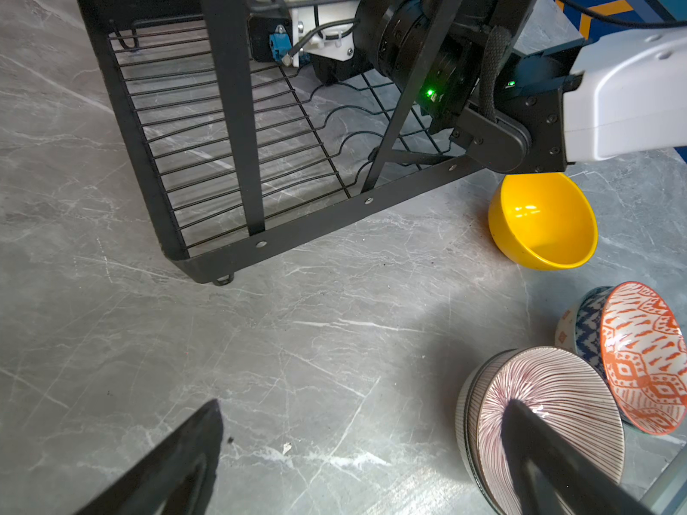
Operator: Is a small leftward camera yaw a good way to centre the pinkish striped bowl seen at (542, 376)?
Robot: No
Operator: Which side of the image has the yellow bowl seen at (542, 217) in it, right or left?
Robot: Right
